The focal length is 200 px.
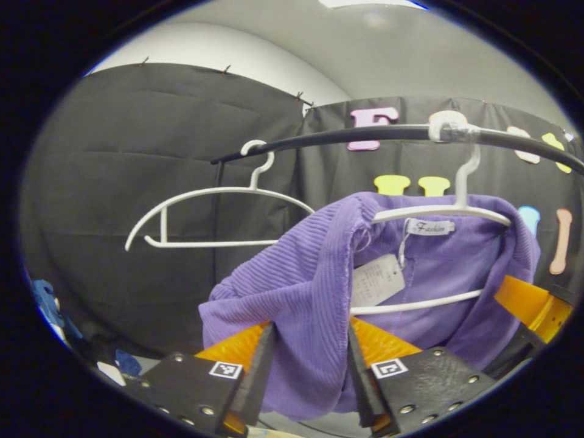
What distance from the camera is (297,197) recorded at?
102.9cm

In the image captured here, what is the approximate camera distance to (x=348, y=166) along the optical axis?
876mm

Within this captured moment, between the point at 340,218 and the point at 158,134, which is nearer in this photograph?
the point at 340,218

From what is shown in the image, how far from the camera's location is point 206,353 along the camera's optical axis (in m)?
0.07

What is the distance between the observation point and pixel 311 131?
1055 millimetres

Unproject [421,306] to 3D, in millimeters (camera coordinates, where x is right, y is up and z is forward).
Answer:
(108, -84, 120)

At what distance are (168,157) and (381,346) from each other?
96.2 centimetres

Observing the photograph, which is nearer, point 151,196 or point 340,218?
point 340,218

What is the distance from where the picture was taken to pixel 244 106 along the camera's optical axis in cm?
90.1

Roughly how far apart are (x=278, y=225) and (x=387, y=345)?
3.244ft

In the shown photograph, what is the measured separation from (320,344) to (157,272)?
0.92 m

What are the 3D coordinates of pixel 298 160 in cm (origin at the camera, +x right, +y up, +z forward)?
(3.7, 37.2, 105.0)

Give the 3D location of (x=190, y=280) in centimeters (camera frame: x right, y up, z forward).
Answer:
(-49.5, -33.1, 80.8)

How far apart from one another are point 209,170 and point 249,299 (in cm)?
87.2

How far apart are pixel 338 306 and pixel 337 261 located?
2.5cm

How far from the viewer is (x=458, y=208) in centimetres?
10.1

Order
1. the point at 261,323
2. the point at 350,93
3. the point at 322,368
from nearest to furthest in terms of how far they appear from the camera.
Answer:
1. the point at 322,368
2. the point at 261,323
3. the point at 350,93

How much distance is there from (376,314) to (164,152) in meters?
0.96

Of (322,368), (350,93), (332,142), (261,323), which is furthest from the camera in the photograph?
(350,93)

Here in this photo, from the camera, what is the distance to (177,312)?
74.9 cm

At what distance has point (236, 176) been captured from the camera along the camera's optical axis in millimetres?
917

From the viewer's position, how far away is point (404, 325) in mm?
121
